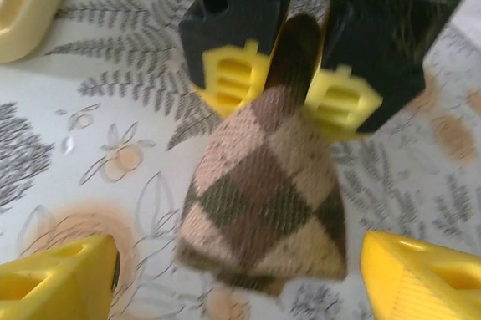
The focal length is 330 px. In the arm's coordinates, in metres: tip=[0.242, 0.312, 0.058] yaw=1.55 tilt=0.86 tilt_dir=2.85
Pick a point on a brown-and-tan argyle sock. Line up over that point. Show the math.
Brown-and-tan argyle sock: pixel (262, 226)
Spot straight below the gripper: (240, 250)
Offset right in the picture ≈ 0.005 m
Offset up in the picture ≈ 0.006 m
Picture right, in the arm's axes = (cos(yaw), sin(yaw)) = (cos(1.55), sin(1.55)) = (0.021, 1.000)
Picture up, in the arm's axes = (-sin(yaw), cos(yaw)) = (-1.000, 0.021)
Move = offset right · picture right + offset up · picture up = 0.005 · (0.021, 1.000) + 0.006 · (-1.000, 0.021) = (-0.006, 0.005) m
Goal = tip + move = (0.242, 0.312) + (-0.006, 0.005) = (0.236, 0.317) m
Length of the move = √((-0.006)² + 0.005²) = 0.008 m
Already lined up (within 0.02 m)? 0.008 < 0.02, so yes
